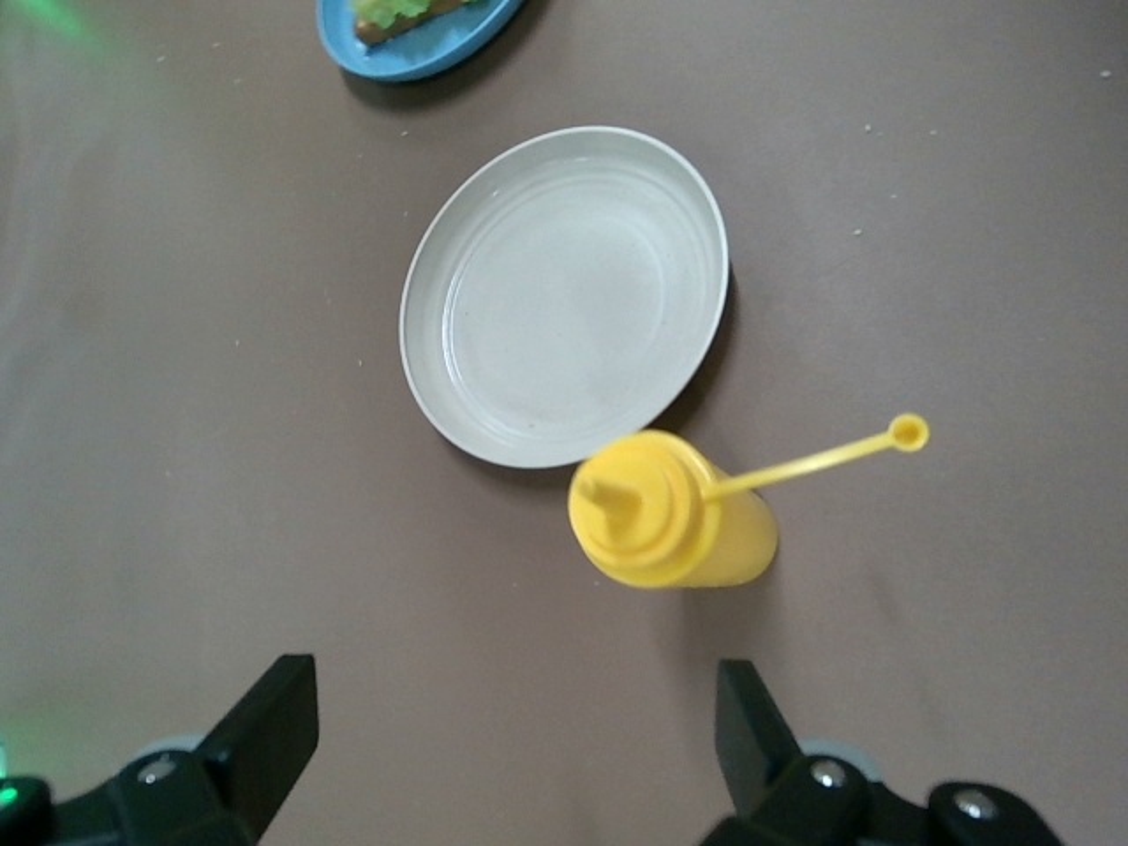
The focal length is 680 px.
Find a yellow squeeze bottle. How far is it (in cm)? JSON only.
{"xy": [660, 519], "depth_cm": 18.9}
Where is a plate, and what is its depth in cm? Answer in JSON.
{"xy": [561, 307], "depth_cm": 39.2}
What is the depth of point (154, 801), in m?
0.099
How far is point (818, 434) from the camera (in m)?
0.324
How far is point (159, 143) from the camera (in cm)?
61.0
